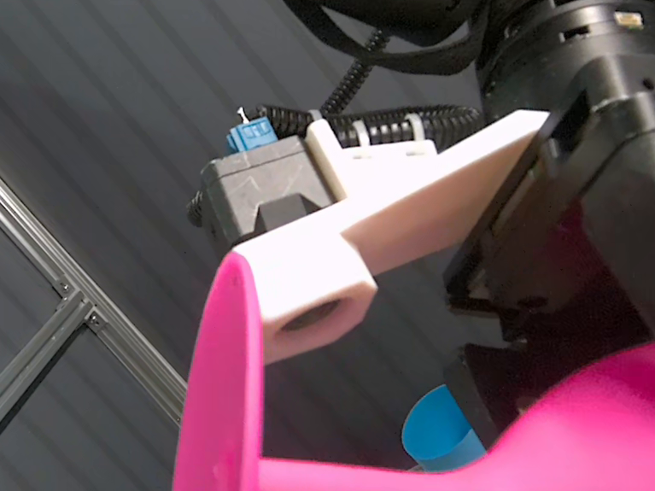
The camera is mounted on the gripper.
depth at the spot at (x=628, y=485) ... 12 cm
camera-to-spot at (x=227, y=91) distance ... 68 cm
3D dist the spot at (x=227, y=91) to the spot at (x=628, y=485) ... 63 cm
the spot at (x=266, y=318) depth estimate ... 13 cm
